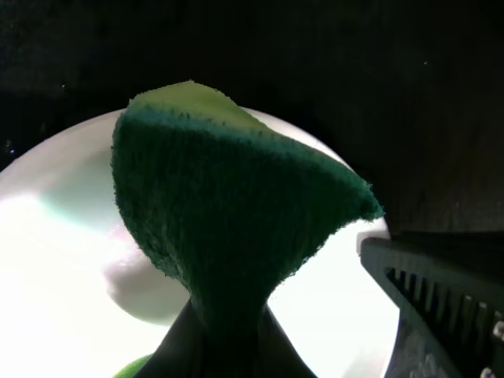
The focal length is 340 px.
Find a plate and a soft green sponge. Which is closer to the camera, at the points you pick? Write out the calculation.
Plate: at (49, 303), depth: about 13.5 cm
Soft green sponge: at (236, 198), depth: about 7.1 cm
Compare the depths: 7.1 < 13.5
Closer to the camera: soft green sponge
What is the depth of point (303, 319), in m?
0.163
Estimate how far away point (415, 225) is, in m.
0.174
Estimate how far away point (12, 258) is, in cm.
12.7
